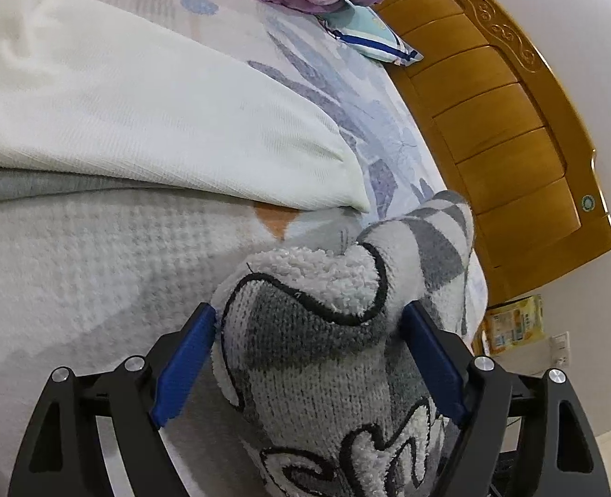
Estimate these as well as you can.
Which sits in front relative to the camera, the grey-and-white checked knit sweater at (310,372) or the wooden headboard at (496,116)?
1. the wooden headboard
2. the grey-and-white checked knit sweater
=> 2
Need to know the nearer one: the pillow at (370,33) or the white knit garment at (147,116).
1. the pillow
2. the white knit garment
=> 2
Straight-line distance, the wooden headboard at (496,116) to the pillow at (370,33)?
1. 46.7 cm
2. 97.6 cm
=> 1
